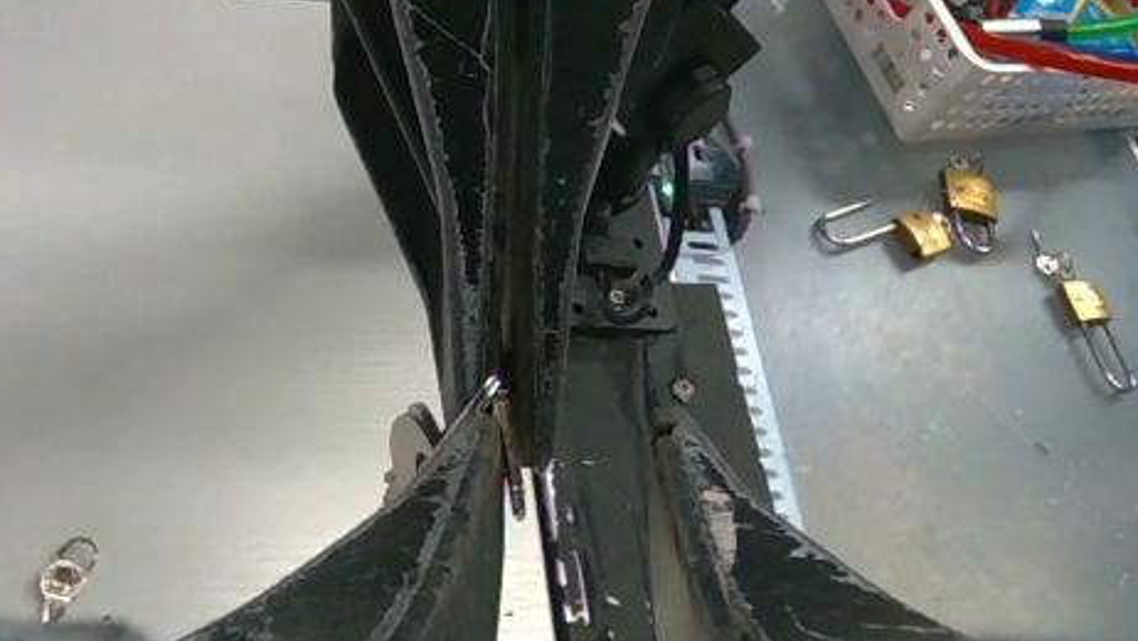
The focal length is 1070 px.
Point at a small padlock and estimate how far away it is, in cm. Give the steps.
Position in the image: (966, 188)
Opposite edges: (961, 158), (980, 252)
Apparent size = sqrt((980 - 961)^2 + (252 - 158)^2) = 96 px
Actual size: about 6.2 cm
Depth = focal length * actual size / apparent size = 1070 * 6.2 / 96 = 69.1 cm
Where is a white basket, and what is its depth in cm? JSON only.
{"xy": [952, 92], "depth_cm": 63.7}
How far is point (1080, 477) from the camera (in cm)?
59.1
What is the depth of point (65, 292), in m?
0.430
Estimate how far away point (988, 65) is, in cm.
61.7
